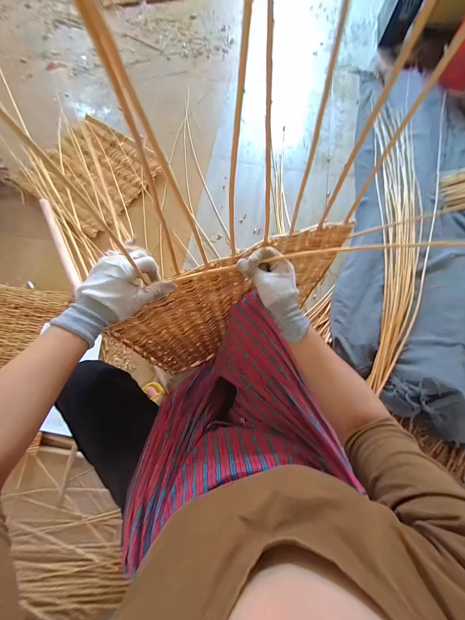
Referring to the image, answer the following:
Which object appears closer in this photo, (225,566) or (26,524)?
(225,566)

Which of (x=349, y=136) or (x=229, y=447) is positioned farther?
(x=349, y=136)

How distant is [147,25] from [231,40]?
502mm

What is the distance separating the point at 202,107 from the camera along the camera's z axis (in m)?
1.263

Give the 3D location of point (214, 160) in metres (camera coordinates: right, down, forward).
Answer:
(-0.088, -0.730, 1.170)

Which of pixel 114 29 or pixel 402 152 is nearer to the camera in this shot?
pixel 402 152

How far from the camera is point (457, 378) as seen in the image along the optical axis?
0.688m

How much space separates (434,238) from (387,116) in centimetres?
77.1

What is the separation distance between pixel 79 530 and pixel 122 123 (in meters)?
1.712

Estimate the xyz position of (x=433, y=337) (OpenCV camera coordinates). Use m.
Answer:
(0.649, 0.089, 0.773)

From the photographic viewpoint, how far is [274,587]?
0.572 feet

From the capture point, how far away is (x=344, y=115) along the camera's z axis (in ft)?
4.060

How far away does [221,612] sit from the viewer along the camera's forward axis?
16.4 centimetres

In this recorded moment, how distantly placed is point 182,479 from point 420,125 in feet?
5.805

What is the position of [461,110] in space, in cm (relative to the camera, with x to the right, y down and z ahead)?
(112.9, -98.3, 118.1)

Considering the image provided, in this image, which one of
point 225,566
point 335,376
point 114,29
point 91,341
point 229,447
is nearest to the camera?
point 225,566

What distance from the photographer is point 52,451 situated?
80.7cm

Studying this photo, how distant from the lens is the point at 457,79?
1.271 meters

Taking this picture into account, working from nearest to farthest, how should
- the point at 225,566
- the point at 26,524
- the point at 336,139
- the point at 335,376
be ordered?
the point at 225,566, the point at 335,376, the point at 26,524, the point at 336,139

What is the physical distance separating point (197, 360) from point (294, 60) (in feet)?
5.939

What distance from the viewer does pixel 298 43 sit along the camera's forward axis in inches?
57.60

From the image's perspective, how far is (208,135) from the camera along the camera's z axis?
3.963 ft

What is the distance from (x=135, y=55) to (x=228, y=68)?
0.534 meters
